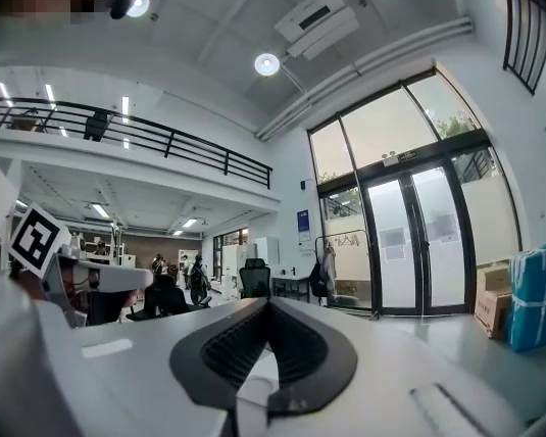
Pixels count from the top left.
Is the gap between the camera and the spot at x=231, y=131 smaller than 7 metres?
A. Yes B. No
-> A. Yes
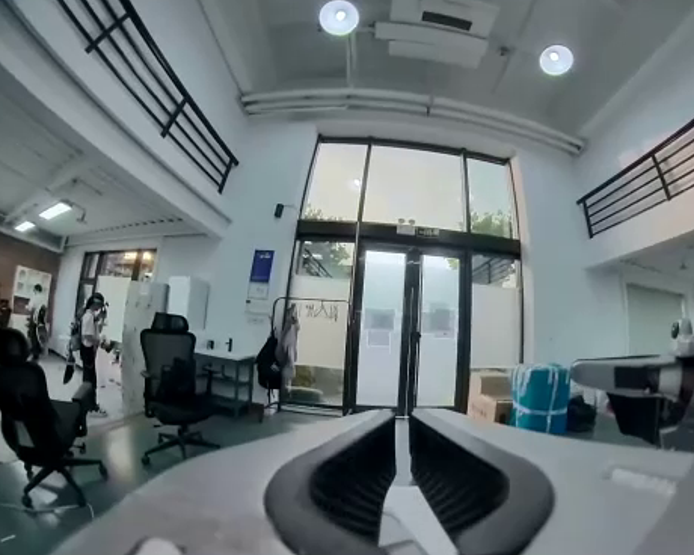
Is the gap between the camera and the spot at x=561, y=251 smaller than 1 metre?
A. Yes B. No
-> B. No
